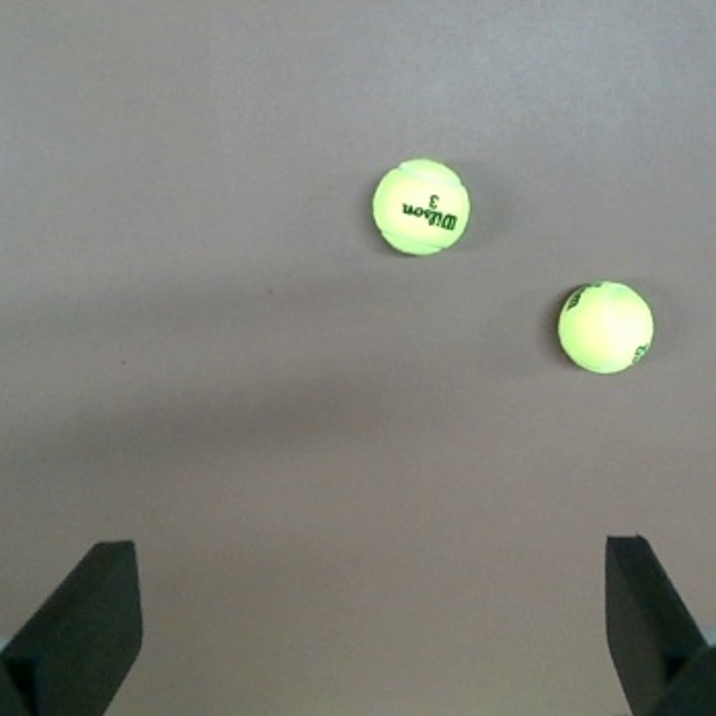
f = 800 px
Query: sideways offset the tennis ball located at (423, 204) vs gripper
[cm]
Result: 1.3 cm right
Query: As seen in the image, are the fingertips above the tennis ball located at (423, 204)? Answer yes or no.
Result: no
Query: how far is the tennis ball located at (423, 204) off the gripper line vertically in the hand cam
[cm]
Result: 5.6 cm up
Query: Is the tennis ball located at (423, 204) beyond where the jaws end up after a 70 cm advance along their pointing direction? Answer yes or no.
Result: no
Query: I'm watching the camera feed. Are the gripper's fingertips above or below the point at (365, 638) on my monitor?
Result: above
